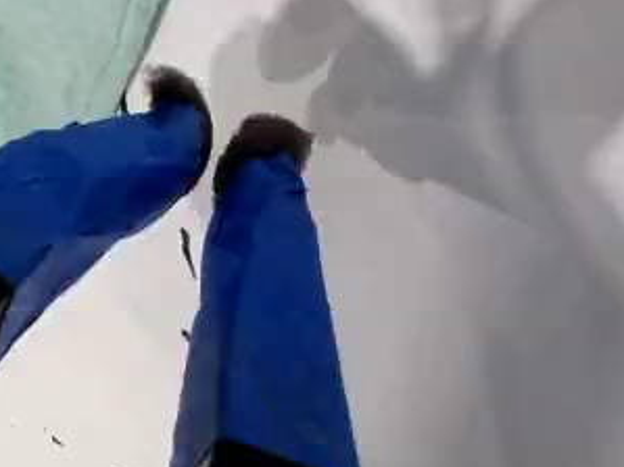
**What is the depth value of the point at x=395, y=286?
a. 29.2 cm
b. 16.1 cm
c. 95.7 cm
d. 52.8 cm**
b

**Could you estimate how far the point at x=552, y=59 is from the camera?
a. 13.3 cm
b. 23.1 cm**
a

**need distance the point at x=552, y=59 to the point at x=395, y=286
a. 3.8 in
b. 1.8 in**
b

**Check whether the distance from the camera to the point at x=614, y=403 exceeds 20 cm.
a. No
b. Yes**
a

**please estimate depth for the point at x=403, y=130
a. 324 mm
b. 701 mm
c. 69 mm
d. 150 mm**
d

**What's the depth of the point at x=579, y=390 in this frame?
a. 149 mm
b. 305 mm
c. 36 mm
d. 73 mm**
a

